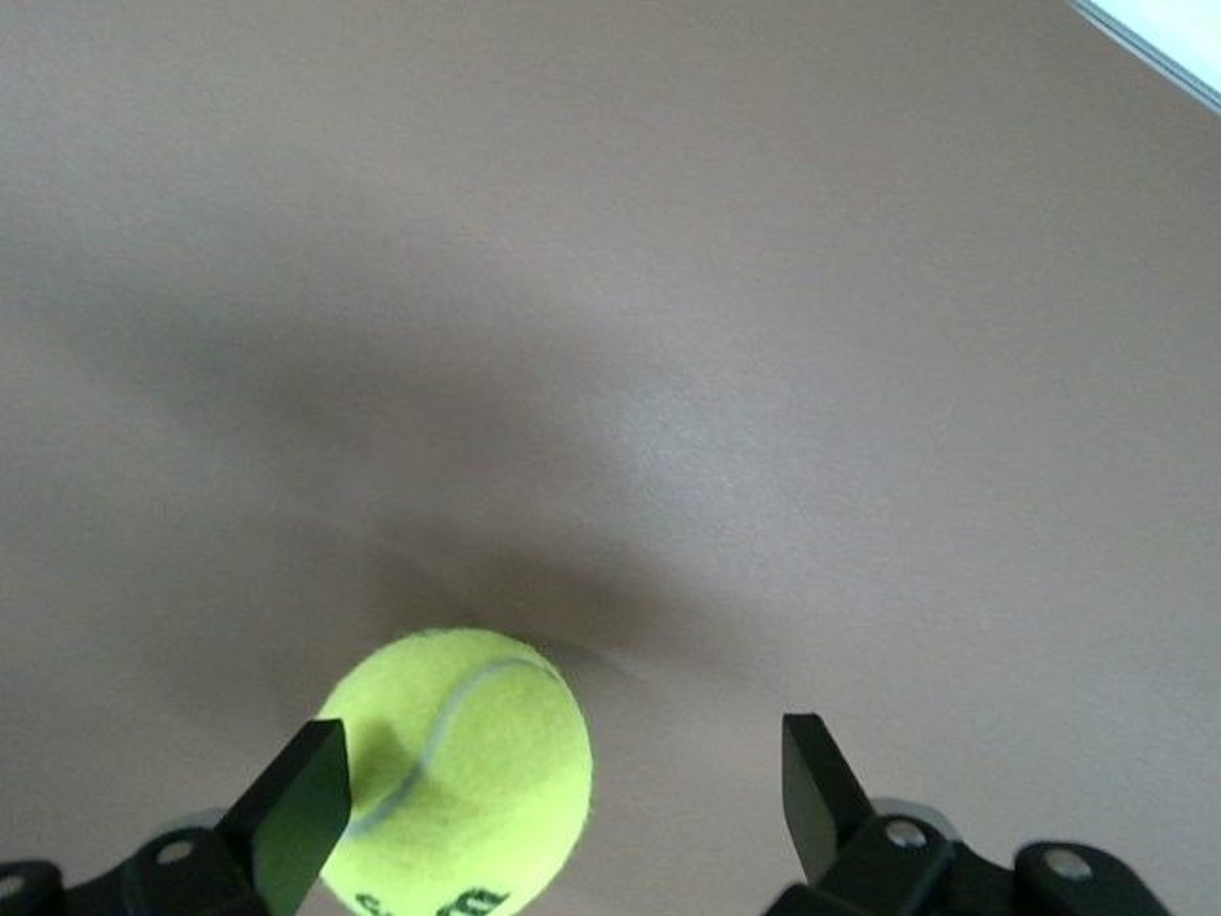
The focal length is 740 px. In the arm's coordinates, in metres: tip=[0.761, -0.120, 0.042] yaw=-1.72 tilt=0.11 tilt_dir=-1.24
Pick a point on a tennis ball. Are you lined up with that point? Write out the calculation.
Tennis ball: at (464, 726)
Spot straight below the gripper: (566, 729)
Gap right in the picture ≈ -0.021 m
Gap up in the picture ≈ 0.005 m
Picture right, in the arm's axes = (cos(yaw), sin(yaw)) = (cos(-1.72), sin(-1.72)) = (-0.149, -0.989)
Picture up, in the arm's axes = (-sin(yaw), cos(yaw)) = (0.989, -0.149)
Move = gap right * picture right + gap up * picture up = -0.021 * (-0.149, -0.989) + 0.005 * (0.989, -0.149) = (0.008, 0.020) m
Target = tip + move = (0.761, -0.120) + (0.008, 0.020) = (0.769, -0.100) m
Length of the move = sqrt(0.008^2 + 0.020^2) = 0.022 m
Lined up (within 0.02 m)? 0.022 >= 0.02, so no
